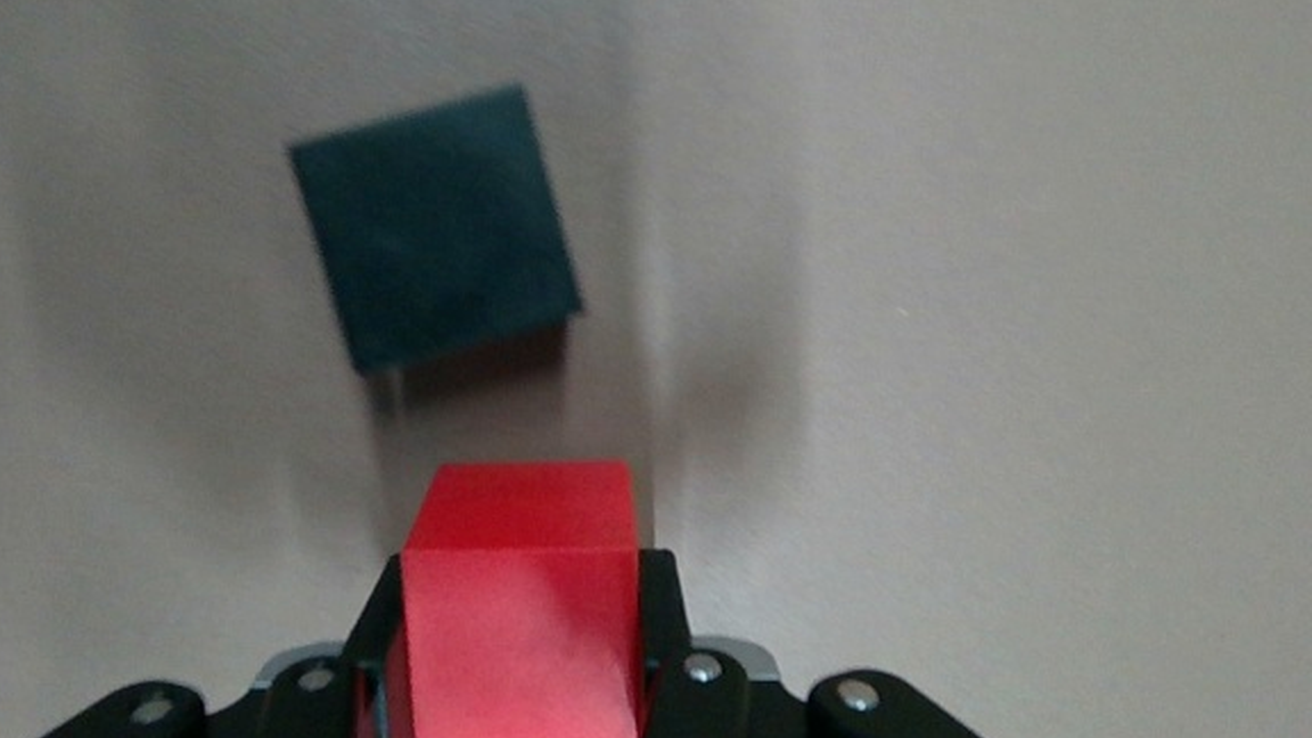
Does the black cube seen at (436, 224) fit in 1.8 cm of space side to side?
No
Distance of the black cube seen at (436, 224) relative to the red cube seen at (525, 604)? No need to be exact.
6 cm
